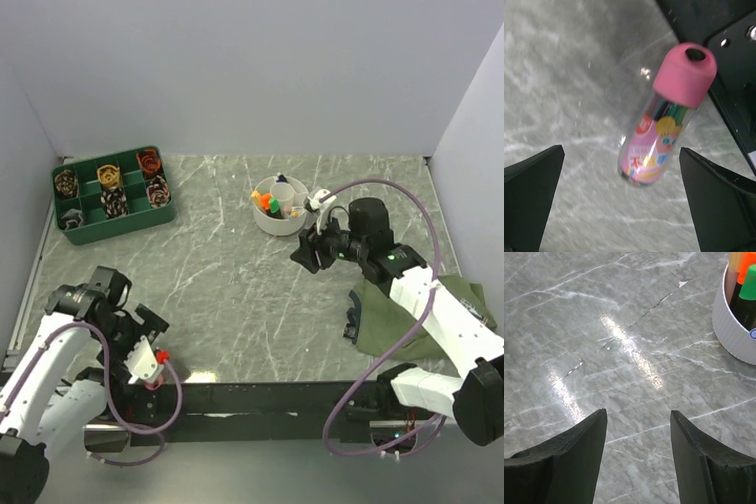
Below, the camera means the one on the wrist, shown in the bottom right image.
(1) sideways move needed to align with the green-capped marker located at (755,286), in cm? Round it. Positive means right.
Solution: +12
